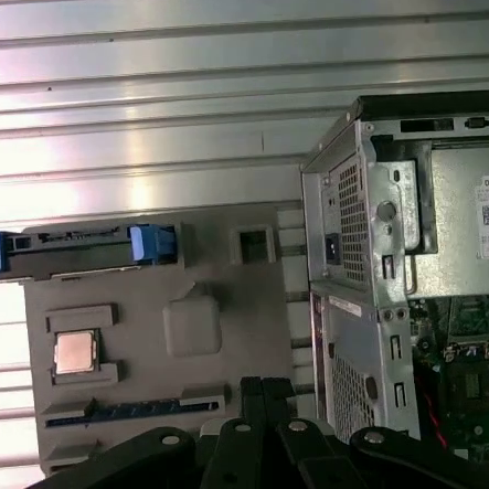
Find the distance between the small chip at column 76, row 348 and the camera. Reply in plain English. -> 355 mm from the camera.
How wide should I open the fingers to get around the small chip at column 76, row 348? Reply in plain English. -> Looks like 34 mm.
